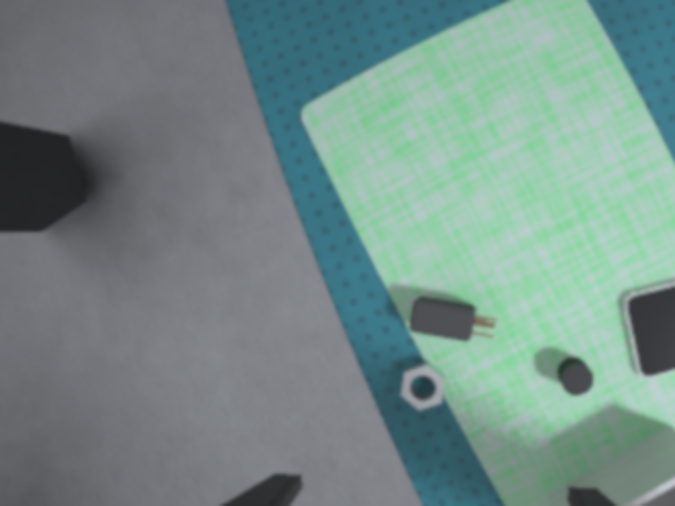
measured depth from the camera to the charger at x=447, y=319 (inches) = 16.5
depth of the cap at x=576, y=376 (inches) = 15.7
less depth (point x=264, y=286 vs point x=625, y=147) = point x=625, y=147
